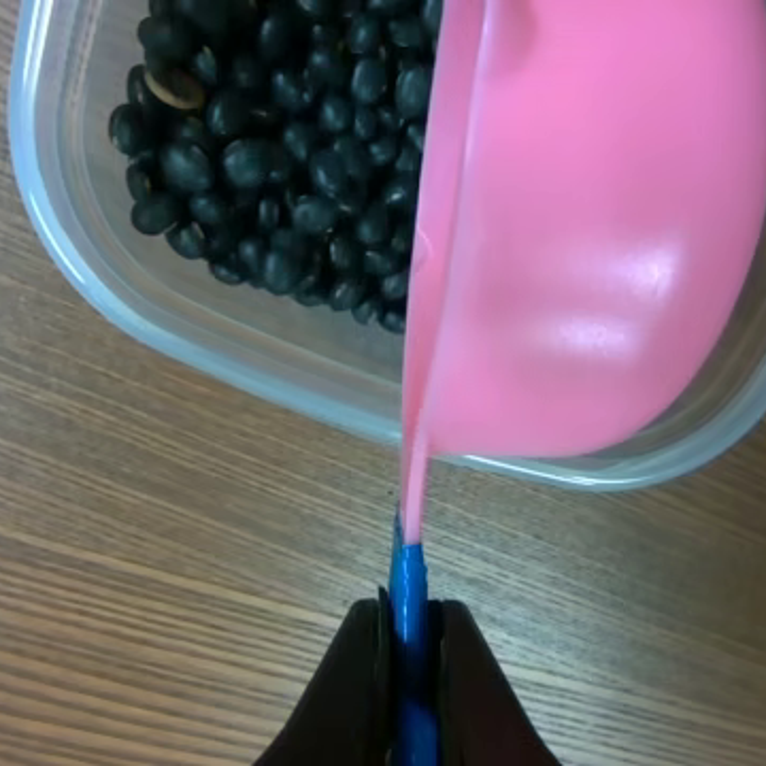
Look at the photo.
Q: Which way should I jog the tool to line it up with the pink scoop at (605, 103), left or right?
A: right
Q: Along the approach direction, how far must the gripper still advance to reach the pink scoop at (605, 103)? A rough figure will do. Say it as you would aloud.
A: two centimetres
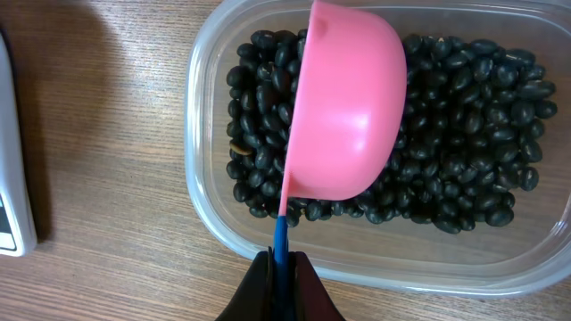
Q: Which way should I jog the tool to line it up with the bowl at (491, 262), left or right?
A: right
Q: Along the approach direction, how far must the gripper still advance to reach the bowl at (491, 262)? A rough figure will do. Say it as you would aloud.
A: seven centimetres
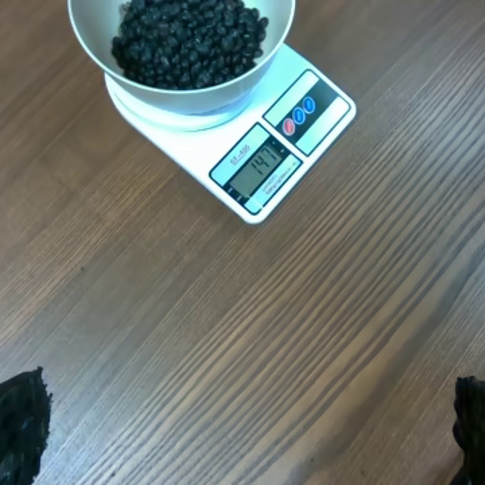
Q: Which way should I jog the tool to line it up with the white bowl at (228, 92), left or right?
A: left
Q: Along the approach direction, how far must the gripper still advance to reach the scale at (247, 147)? A rough figure will do. Say it as you would aloud.
A: thirty-one centimetres
